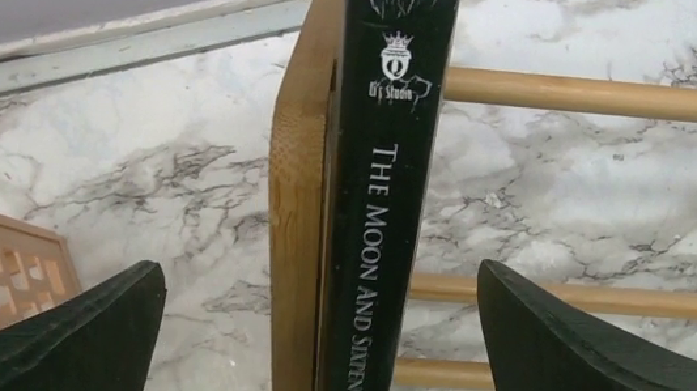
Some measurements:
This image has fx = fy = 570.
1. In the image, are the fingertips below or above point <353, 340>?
The fingertips appear above point <353, 340> in the image.
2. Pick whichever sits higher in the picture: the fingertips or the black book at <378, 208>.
The black book at <378, 208> is higher in the picture.
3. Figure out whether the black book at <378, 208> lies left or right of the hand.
From the hand's current position, the black book at <378, 208> is to the right.
